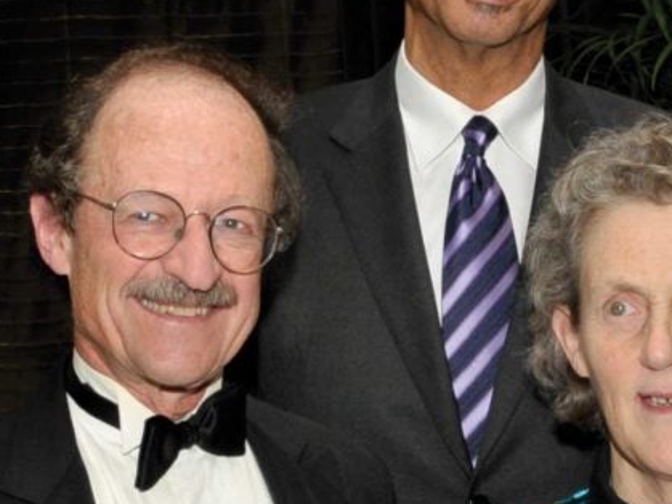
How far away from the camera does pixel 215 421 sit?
2.61 metres

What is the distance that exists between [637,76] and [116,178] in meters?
2.19

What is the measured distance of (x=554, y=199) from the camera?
2.70m

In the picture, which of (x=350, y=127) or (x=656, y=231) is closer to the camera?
(x=656, y=231)

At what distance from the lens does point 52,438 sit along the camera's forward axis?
2.53 metres

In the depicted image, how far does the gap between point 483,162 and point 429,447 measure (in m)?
0.46

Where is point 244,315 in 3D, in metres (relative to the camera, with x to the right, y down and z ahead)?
(-0.11, 0.08, 2.61)

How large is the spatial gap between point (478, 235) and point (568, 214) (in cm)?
54

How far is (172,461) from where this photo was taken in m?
2.54

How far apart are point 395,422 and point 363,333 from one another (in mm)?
148

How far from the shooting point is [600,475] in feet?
8.61

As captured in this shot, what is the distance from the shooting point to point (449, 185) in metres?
3.28

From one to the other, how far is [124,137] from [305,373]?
2.31 feet

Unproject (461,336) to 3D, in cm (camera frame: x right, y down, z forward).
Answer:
(19, 13, 316)

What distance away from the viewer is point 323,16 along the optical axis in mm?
5429

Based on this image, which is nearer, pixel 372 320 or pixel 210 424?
pixel 210 424

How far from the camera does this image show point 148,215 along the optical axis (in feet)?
8.28

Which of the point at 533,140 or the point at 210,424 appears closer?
the point at 210,424

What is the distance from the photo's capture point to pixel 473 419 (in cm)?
313

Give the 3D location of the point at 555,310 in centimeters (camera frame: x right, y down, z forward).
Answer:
(28, 8, 270)

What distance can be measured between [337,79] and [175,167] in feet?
9.48
